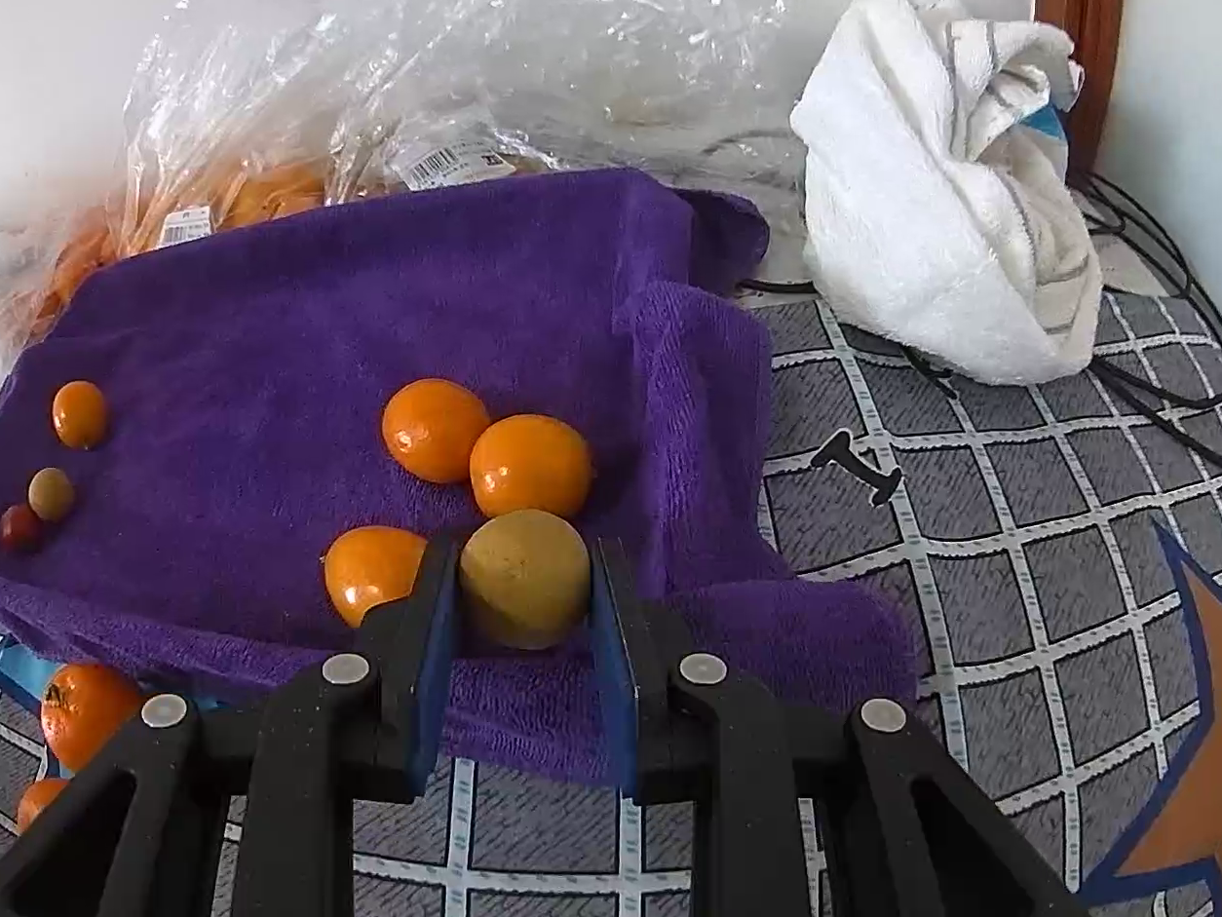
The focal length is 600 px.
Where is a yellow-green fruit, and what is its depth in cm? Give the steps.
Pixel: (524, 568)
Edge pixels: (525, 509), (525, 649)
Size in pixels = 649 - 509 = 140 px
True size ≈ 2.7 cm
Distance from the camera = focal length · true size / size in pixels = 600 · 2.7 / 140 = 11.6 cm
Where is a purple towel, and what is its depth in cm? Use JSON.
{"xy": [248, 358], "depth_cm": 25.7}
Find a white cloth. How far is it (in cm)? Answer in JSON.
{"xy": [947, 230], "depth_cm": 14.9}
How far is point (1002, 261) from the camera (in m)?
0.141
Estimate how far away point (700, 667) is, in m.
0.077
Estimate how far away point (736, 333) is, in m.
0.164
